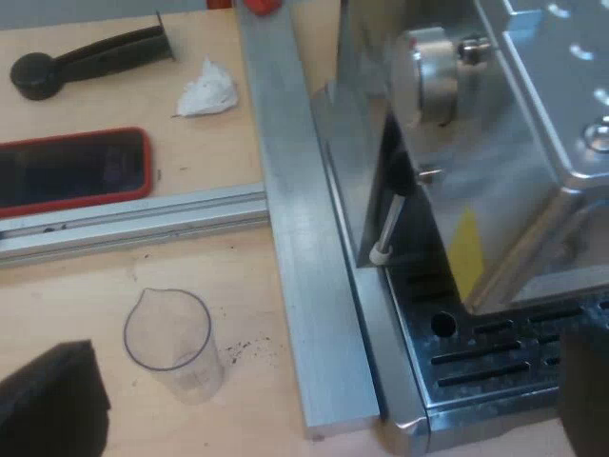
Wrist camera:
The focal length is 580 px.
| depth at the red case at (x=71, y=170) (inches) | 20.6 |
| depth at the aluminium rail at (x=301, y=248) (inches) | 17.6 |
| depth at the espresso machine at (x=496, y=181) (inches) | 7.5 |
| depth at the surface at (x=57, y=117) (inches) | 22.5 |
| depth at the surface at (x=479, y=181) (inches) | 8.0 |
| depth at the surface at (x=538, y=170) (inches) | 6.4 |
